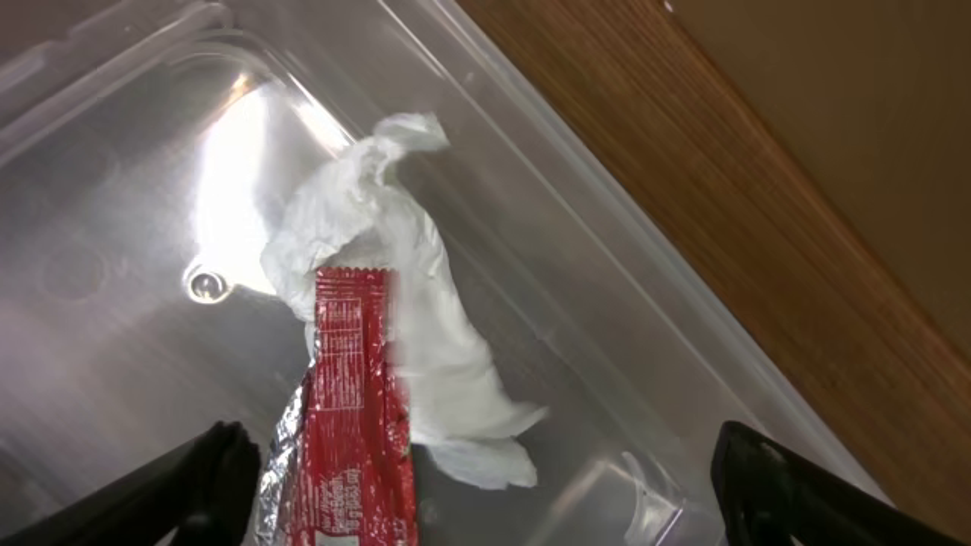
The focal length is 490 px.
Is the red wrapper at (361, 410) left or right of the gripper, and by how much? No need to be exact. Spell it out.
Left by four centimetres
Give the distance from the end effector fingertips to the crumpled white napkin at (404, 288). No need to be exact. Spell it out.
Eight centimetres
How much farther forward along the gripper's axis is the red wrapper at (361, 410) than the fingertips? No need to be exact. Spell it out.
Six centimetres
